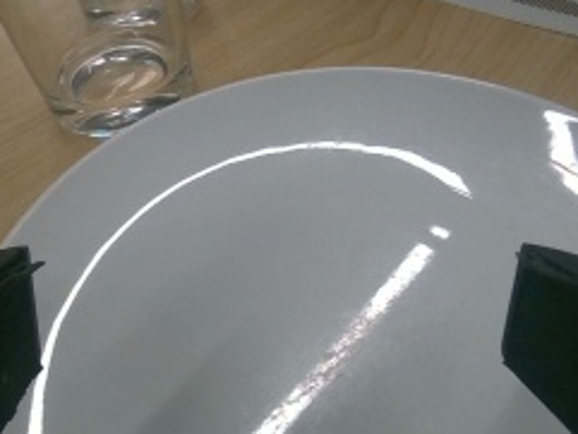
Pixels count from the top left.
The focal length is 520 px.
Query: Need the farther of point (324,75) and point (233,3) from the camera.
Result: Point (233,3).
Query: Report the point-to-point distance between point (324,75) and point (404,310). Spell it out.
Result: Nine centimetres.
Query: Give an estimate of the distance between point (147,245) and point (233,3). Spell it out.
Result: Sixteen centimetres.
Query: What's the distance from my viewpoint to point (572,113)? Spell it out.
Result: Seventeen centimetres.
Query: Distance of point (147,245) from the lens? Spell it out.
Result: Sixteen centimetres.
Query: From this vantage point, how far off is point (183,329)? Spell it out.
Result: Fifteen centimetres.
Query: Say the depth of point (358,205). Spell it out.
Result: Seventeen centimetres.
